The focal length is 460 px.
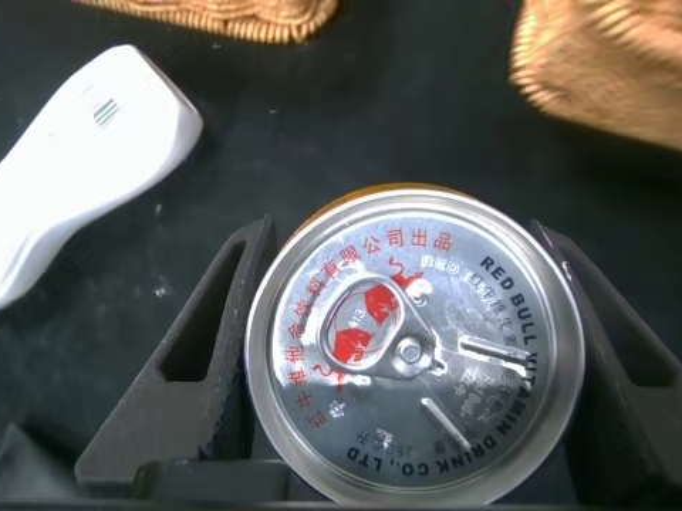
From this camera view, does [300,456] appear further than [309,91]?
No

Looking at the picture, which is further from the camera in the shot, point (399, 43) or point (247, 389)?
point (399, 43)

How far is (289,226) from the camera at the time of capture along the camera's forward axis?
20.0 cm

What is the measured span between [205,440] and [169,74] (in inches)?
6.89

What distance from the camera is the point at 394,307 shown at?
9.1 centimetres

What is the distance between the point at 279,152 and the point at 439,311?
0.130 m

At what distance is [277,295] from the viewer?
0.308 feet

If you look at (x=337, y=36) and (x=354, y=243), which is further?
(x=337, y=36)

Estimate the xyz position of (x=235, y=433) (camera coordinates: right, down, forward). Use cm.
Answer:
(-2.0, 3.5, 9.0)

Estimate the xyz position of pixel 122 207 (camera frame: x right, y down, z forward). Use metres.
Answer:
(-0.095, -0.021, 0.206)

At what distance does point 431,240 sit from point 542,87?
125 millimetres

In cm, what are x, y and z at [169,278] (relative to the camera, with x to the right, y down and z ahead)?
(-7.5, 1.0, 20.5)

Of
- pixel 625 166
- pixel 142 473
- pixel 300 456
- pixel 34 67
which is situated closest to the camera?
pixel 142 473

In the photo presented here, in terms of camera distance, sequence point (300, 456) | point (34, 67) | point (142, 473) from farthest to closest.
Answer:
point (34, 67), point (300, 456), point (142, 473)

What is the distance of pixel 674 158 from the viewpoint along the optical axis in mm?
184

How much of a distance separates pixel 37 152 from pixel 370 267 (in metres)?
0.153

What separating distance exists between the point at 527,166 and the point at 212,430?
164 millimetres

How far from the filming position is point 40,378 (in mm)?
212

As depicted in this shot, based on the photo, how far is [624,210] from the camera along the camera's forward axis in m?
0.187

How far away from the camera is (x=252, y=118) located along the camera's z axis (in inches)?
7.88

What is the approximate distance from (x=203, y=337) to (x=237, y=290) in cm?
1.2

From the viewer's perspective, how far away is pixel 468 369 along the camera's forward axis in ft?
0.293

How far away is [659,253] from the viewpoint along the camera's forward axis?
0.609 feet
